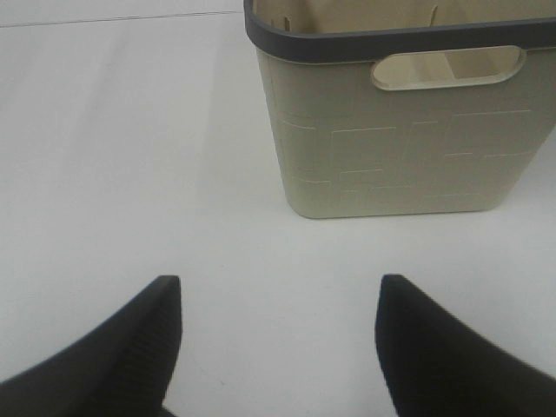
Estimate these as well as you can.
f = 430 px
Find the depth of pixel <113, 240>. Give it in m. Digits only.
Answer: 0.419
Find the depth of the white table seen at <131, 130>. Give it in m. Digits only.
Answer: 0.513
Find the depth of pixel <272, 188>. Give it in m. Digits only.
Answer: 0.447
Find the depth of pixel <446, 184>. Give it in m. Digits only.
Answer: 0.368
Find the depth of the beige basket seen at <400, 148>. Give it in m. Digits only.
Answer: 0.329
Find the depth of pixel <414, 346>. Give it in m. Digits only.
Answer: 0.094
